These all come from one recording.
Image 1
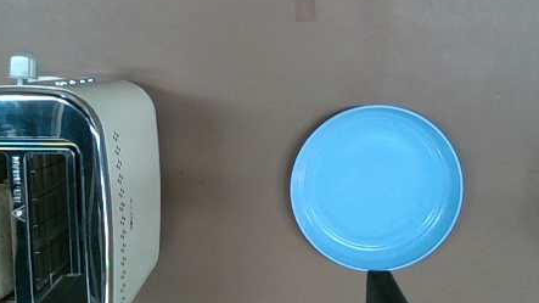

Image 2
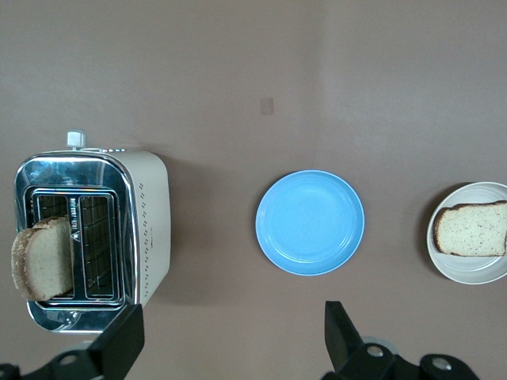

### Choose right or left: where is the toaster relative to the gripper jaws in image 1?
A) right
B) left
B

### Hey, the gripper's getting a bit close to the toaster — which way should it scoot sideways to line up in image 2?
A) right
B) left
B

